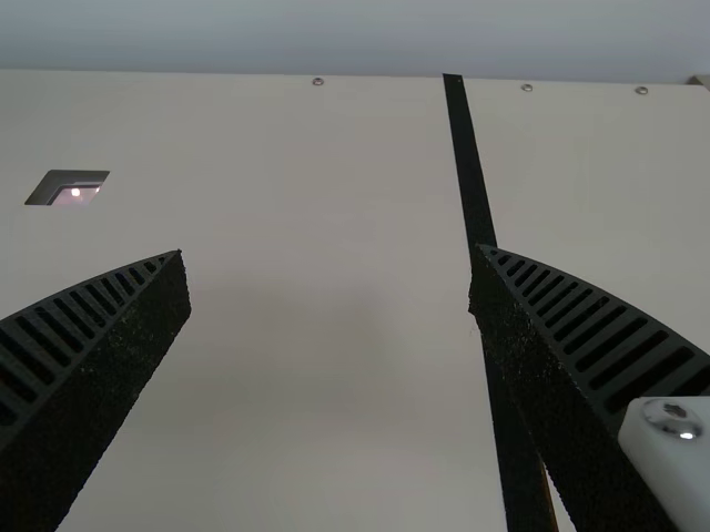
Question: So how far away from us is the spot at pixel <244, 26> in this picture?
Answer: From where the picture was taken, the spot at pixel <244, 26> is about 21.7 inches away.

Question: How far from the camera would you say the spot at pixel <348, 442> is?
Answer: Measured from the camera, the spot at pixel <348, 442> is 10.6 inches away.

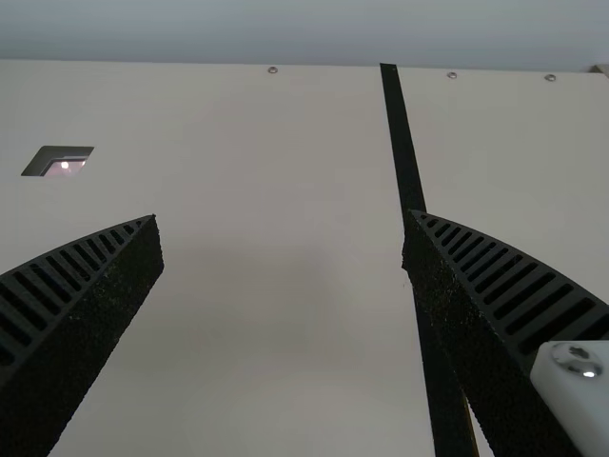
Question: So how far away from us is the spot at pixel <343, 325> in this picture?
Answer: From where the picture was taken, the spot at pixel <343, 325> is about 11.6 inches away.

Question: How far from the camera would you say the spot at pixel <282, 58> is?
Answer: Measured from the camera, the spot at pixel <282, 58> is 23.2 inches away.

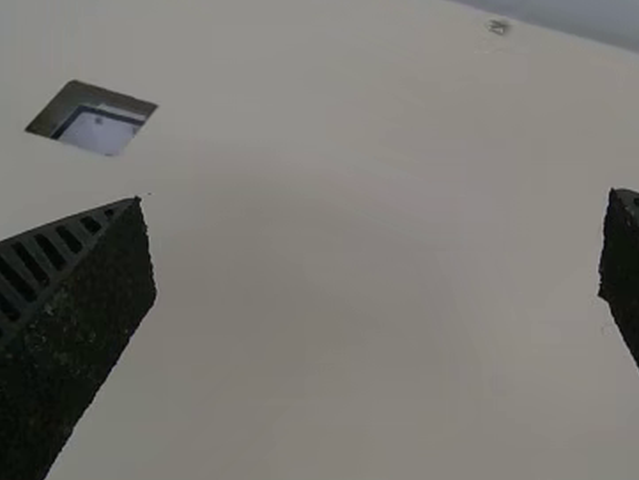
Question: So how far away from us is the spot at pixel <592, 167> in this picture?
Answer: From where the picture was taken, the spot at pixel <592, 167> is about 17.3 inches away.

Question: How far from the camera would you say the spot at pixel <36, 445> is?
Answer: Measured from the camera, the spot at pixel <36, 445> is 3.8 inches away.

